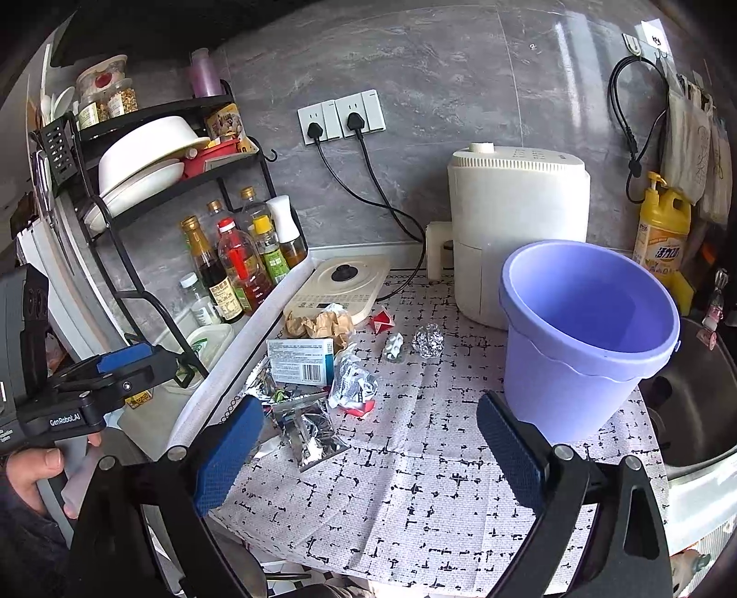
In this picture, how far from the camera is the point at (368, 324)? [centimeters] Return JSON.
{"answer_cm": 48.7}
Depth of the point at (557, 403) from the viewer? [centimeters] Return JSON.
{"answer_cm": 20.4}
Given the point at (243, 150) and the point at (454, 384), return the one farther from the camera. Return JSON.
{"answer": "point at (243, 150)"}
In this image, is the point at (255, 285) over 69cm away from the camera? Return JSON.
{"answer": false}
Along the optical axis, what's the offset from the point at (439, 128) to the point at (359, 159)? [centimeters] Return JSON.
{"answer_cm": 8.4}
how far between the point at (368, 324) and the point at (557, 403)
[centimeters] Return JSON.
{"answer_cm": 33.6}
